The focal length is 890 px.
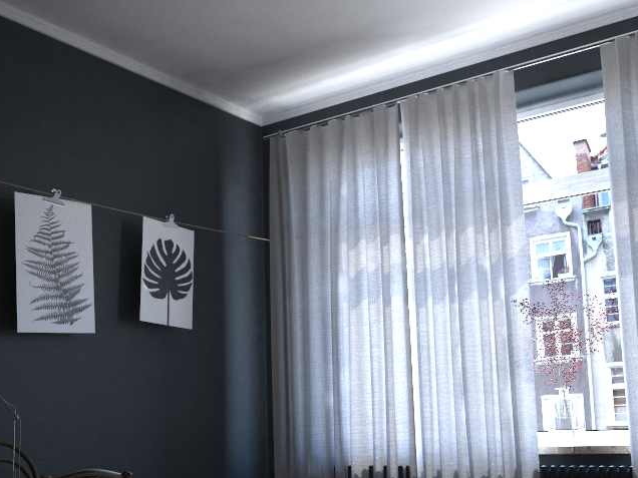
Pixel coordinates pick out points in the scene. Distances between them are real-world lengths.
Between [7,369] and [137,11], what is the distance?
186 cm

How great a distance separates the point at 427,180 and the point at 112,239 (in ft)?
5.65

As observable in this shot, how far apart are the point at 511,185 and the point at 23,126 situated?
2459mm

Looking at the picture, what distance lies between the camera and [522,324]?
4485 mm

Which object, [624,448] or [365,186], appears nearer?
[624,448]

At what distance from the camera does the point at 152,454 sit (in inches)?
183

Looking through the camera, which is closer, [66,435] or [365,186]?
[66,435]

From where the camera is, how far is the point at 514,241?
15.0 ft

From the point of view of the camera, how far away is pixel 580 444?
14.5 ft

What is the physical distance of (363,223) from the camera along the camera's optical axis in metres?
5.18

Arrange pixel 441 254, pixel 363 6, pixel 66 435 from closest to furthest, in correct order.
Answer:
pixel 66 435 → pixel 363 6 → pixel 441 254

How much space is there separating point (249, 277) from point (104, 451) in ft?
5.23

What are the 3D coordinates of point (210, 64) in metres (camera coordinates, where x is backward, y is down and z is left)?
(-5.08, -0.98, 0.62)

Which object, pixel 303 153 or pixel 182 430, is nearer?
pixel 182 430

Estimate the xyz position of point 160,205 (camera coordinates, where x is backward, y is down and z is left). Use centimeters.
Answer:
(-501, -19, 90)

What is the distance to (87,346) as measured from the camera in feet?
14.5

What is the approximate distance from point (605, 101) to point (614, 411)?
60.6 inches

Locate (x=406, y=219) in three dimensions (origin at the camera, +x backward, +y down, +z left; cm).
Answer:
(-498, -10, -48)

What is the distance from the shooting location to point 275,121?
5862 mm

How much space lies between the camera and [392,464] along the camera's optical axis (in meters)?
4.73

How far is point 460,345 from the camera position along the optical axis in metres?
4.61

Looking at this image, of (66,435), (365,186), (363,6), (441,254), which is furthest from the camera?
(365,186)

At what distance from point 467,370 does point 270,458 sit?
1.54 metres
